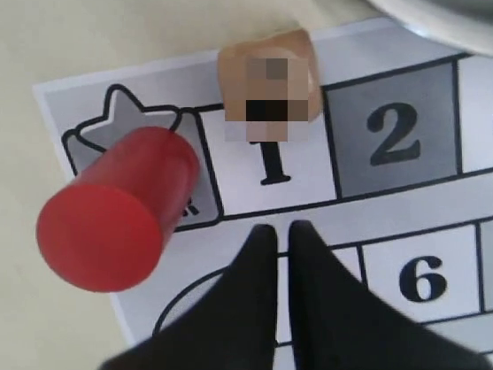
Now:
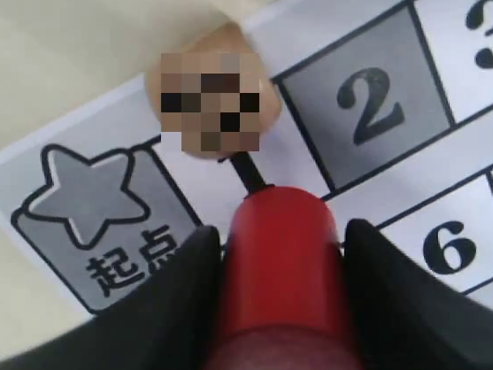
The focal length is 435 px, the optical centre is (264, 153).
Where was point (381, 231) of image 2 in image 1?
[370, 246]
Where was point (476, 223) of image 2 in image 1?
[453, 264]
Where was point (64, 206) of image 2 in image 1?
[109, 139]
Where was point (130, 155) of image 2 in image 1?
[179, 114]
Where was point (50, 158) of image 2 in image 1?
[113, 95]
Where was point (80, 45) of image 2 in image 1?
[170, 10]
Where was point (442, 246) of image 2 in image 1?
[417, 275]
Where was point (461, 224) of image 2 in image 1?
[440, 261]
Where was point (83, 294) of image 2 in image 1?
hidden
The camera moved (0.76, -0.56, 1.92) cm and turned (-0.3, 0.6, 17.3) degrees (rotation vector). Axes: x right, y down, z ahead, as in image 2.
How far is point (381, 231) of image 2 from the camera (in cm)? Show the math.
Same point in image 1: (370, 246)
Lens distortion: small
Without the rotation = (370, 246) rotated by (0.3, -0.6, -17.3) degrees = (388, 209)
Shift in y = 209 - 231 = -22 px
Pixels from centre = 209 - 153 = 56 px
Depth = (focal length * move down - pixels from centre * move ahead) / shift = (435 * (-0.56) - 56 * 1.92) / (-22) = (-243.6 - 107.52) / (-22) = -351.12 / (-22) = 16.0 cm
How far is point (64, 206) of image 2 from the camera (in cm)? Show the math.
Same point in image 1: (109, 139)
Lens distortion: small
Without the rotation = (109, 139) rotated by (0.3, -0.6, -17.3) degrees = (106, 184)
Shift in x = 106 - 64 = 42 px
Pixels from centre = 106 - 264 = -158 px
Depth = (focal length * move right - pixels from centre * move ahead) / shift = (435 * 0.76 - (-158) * 1.92) / 42 = (330.6 - (-303.36)) / 42 = 633.96 / 42 = 15.1 cm
